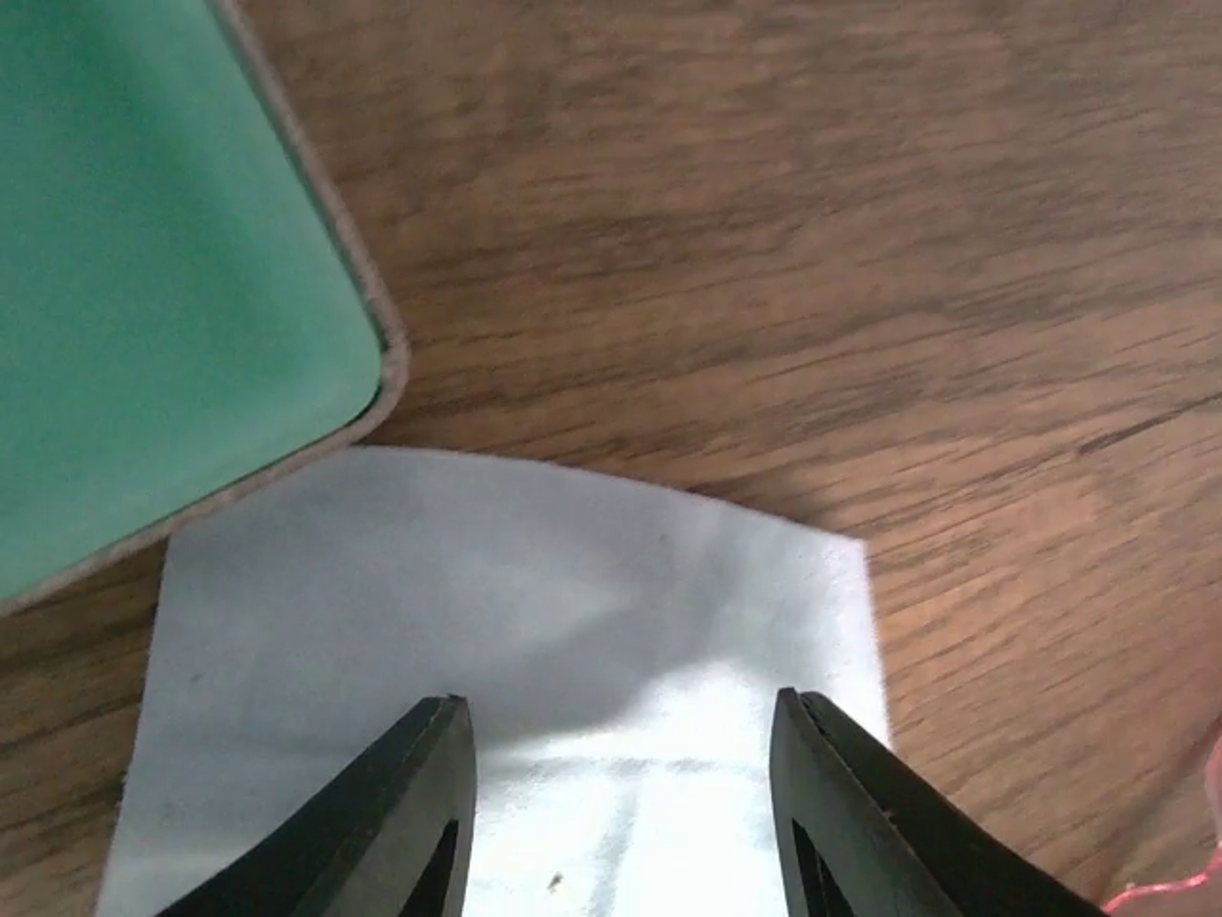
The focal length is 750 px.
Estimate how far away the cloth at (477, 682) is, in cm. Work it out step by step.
Physical size ~ 10.7 cm
Opposite edges: (146, 682), (883, 682)
Size in pixels = 883 - 146 = 737 px
Depth = focal length * physical size / size in pixels = 750 * 10.7 / 737 = 10.9 cm
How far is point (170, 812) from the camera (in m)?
0.087
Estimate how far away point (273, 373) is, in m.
0.078
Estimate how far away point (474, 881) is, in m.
0.103
